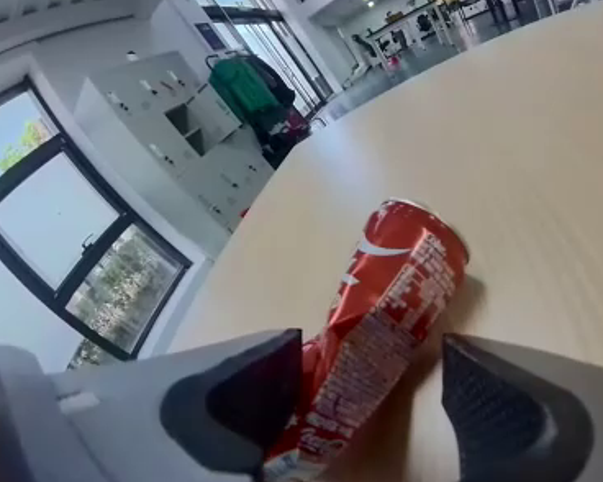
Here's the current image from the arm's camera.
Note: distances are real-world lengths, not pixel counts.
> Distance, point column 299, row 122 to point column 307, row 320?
325.5 cm.
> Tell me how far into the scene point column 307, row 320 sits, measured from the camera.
18.5 cm.
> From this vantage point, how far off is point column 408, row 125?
29.4 cm.
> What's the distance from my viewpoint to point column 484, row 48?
32.2 cm.
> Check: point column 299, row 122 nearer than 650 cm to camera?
Yes.
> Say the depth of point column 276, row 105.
246.6 cm.
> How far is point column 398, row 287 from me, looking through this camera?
9.0 cm.
